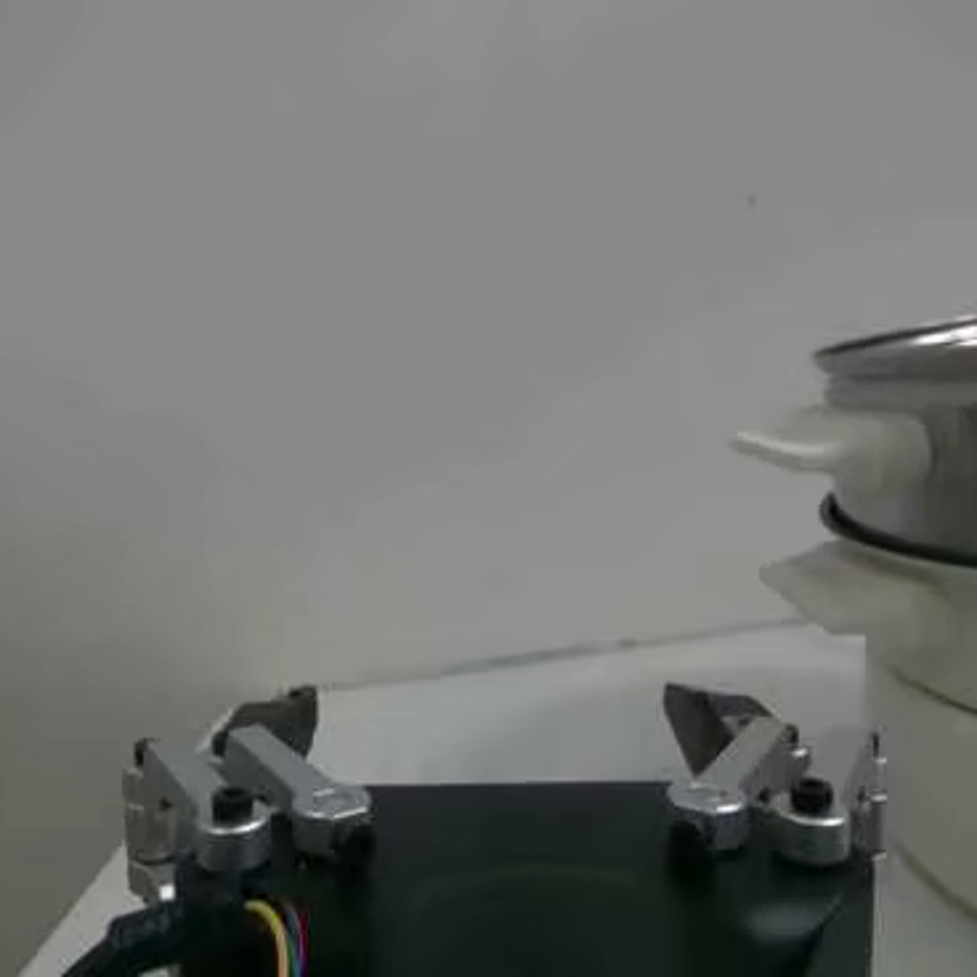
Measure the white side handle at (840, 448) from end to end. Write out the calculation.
Actual size ≈ 7.5 cm
Opposite edges: (736, 438), (929, 457)
Size in the image = sqrt((929 - 736)^2 + (457 - 438)^2) = 194 px
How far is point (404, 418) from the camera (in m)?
0.67
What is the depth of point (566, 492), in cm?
67.7
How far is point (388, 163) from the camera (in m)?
0.64
